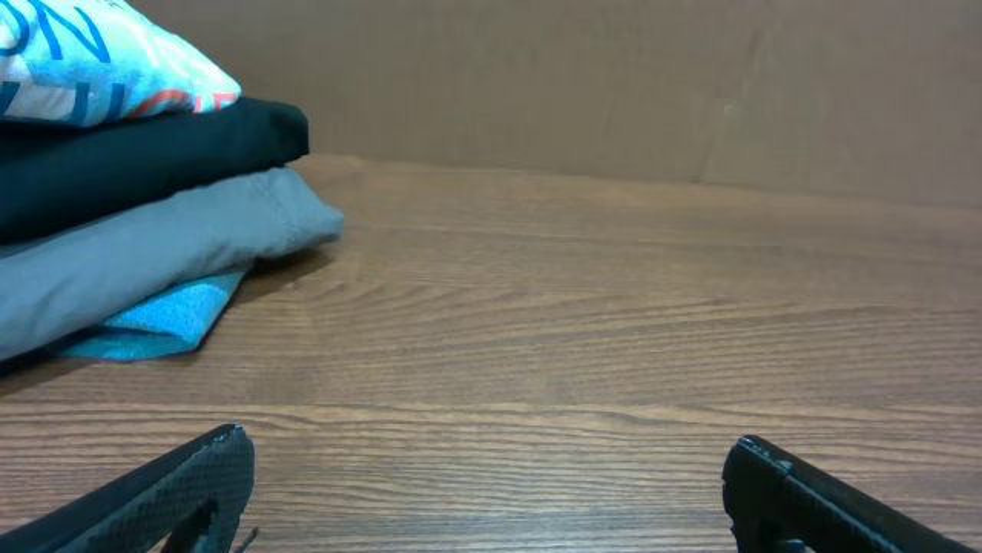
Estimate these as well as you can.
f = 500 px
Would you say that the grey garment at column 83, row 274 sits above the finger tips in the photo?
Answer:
yes
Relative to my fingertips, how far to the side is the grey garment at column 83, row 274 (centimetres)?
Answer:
left by 22.9 centimetres
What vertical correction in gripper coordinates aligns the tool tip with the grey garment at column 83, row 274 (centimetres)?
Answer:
down by 4.7 centimetres
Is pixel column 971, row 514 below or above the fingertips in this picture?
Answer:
below
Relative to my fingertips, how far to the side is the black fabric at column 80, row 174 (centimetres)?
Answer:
left by 23.6 centimetres
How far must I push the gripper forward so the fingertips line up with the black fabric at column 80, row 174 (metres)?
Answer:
approximately 0.208 metres
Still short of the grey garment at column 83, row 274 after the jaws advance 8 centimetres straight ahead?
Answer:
yes
